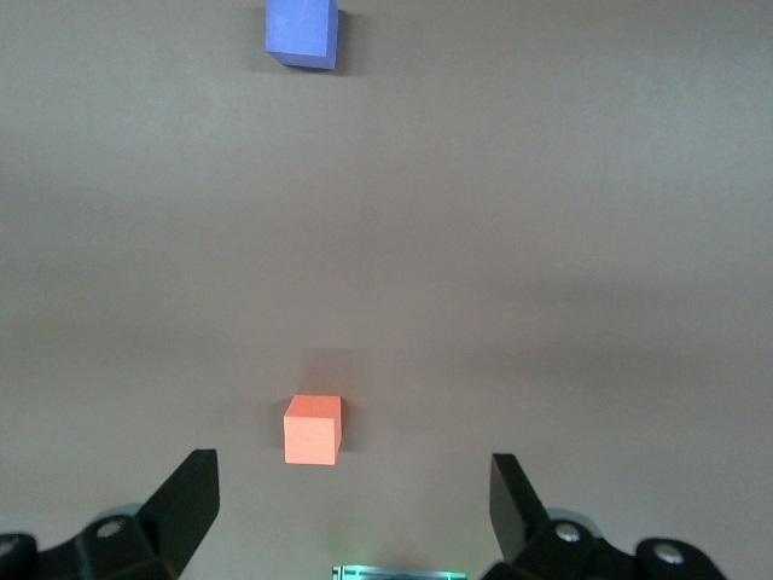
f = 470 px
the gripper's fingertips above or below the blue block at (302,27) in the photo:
below
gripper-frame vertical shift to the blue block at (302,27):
27.5 cm up
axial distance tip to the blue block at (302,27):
30.8 cm
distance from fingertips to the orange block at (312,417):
41.1 cm
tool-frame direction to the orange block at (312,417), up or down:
down
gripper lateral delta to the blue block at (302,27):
6.8 cm to the left
